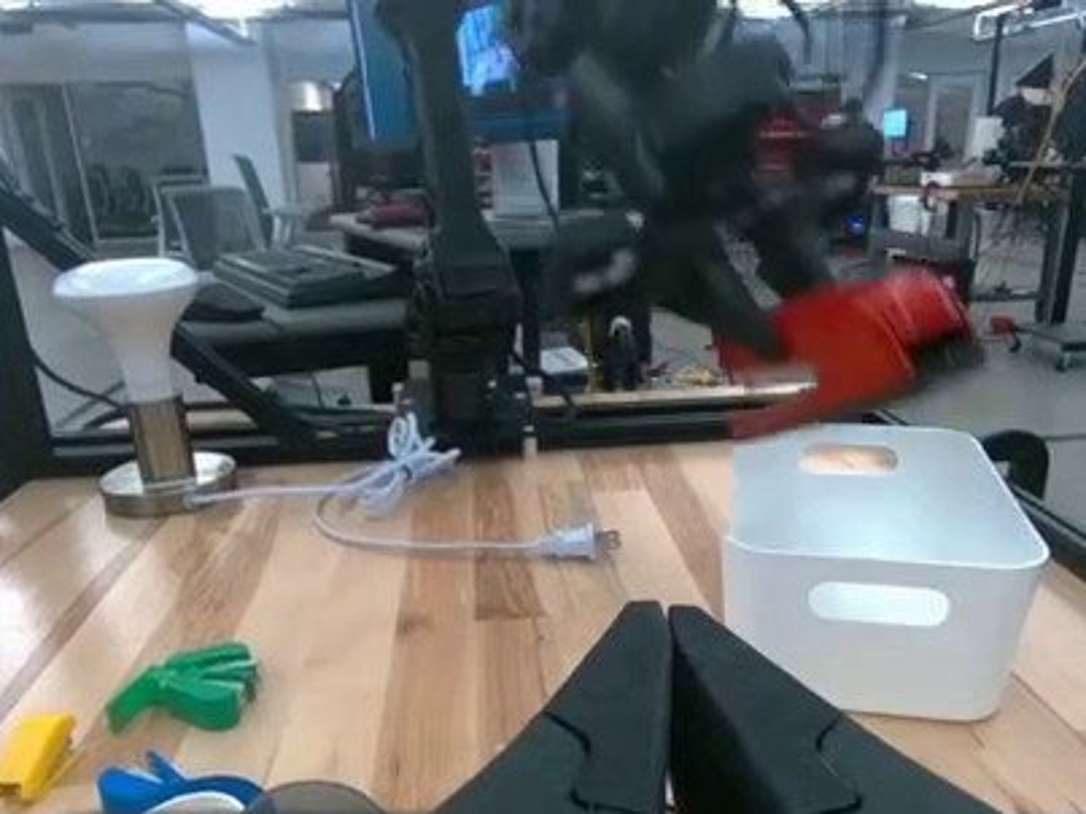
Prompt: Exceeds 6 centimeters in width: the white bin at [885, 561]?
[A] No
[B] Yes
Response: [B]

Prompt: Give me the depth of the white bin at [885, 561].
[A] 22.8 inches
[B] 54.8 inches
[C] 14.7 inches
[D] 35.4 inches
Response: [C]

